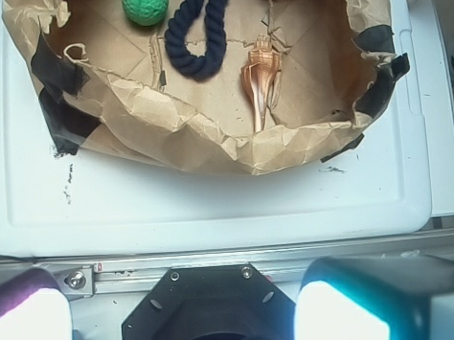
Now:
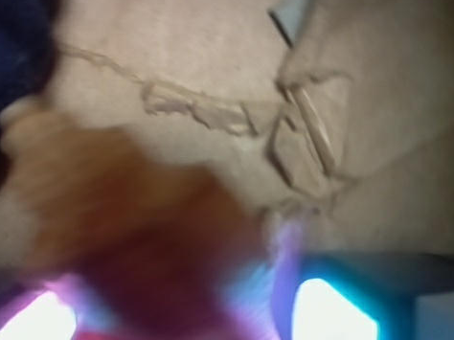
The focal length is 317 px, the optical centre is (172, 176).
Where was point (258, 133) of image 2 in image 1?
[269, 45]
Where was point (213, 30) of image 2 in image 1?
[253, 28]
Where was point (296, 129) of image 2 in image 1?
[277, 41]
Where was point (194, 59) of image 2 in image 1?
[251, 35]
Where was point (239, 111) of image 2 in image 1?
[264, 42]
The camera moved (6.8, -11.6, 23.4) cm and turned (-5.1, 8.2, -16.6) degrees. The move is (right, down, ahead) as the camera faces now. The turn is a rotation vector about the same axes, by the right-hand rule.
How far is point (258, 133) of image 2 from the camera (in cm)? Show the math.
Match in image 1: (269, 45)
Lens distortion: small
Corrected for the turn = (269, 45) rotated by (5.1, -8.2, 16.6) degrees = (261, 44)
Disparity in y = 44 − 133 = -89 px
Pixels from centre = 44 − 176 = -132 px
Depth = (focal length × move down − pixels from centre × move ahead) / disparity = (317 × (-11.6) − (-132) × 23.4) / (-89) = (-3677.2 − (-3088.8)) / (-89) = -588.4 / (-89) = 6.6 cm
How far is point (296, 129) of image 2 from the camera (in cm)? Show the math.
Match in image 1: (277, 41)
Lens distortion: small
Corrected for the turn = (277, 41) rotated by (5.1, -8.2, 16.6) degrees = (270, 43)
Disparity in y = 43 − 129 = -86 px
Pixels from centre = 43 − 176 = -133 px
Depth = (focal length × move down − pixels from centre × move ahead) / disparity = (317 × (-11.6) − (-133) × 23.4) / (-86) = (-3677.2 − (-3112.2)) / (-86) = -565 / (-86) = 6.6 cm
